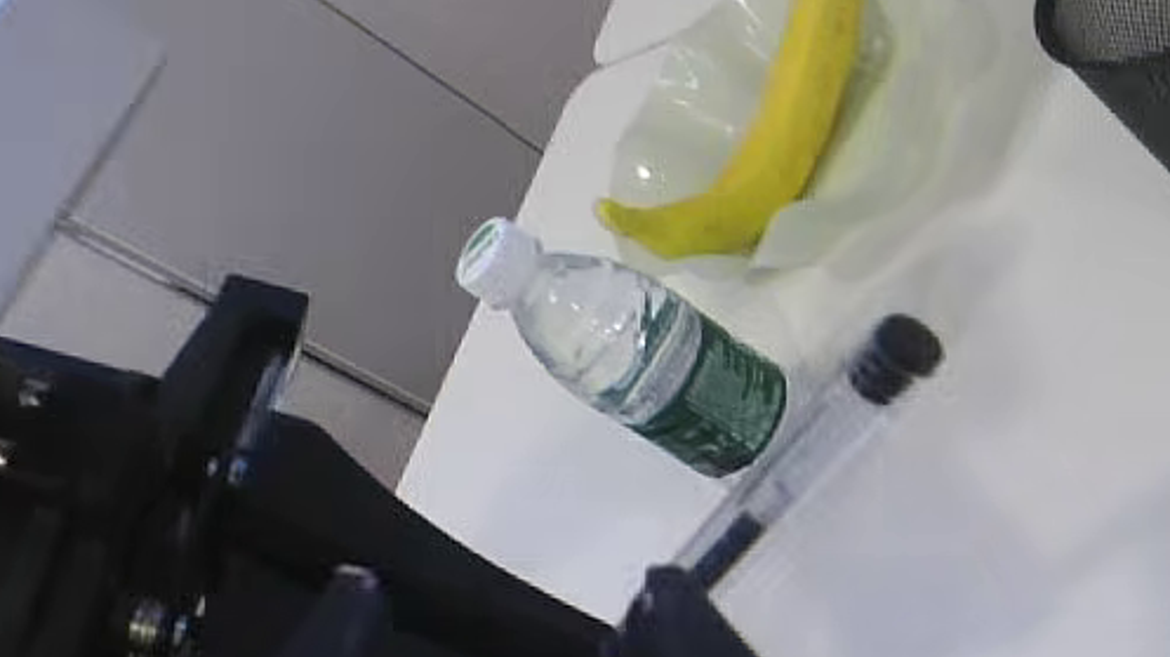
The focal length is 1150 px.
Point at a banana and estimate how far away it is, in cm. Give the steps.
Pixel: (787, 102)
Opposite edges: (657, 253), (864, 9)
Size in the image = √((864 − 657)² + (253 − 9)²) = 320 px
Physical size ≈ 16.8 cm
Depth = focal length × physical size / size in the image = 1150 × 16.8 / 320 = 60.4 cm
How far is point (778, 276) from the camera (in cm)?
59.3
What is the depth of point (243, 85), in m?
1.309
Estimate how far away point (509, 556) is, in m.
0.684
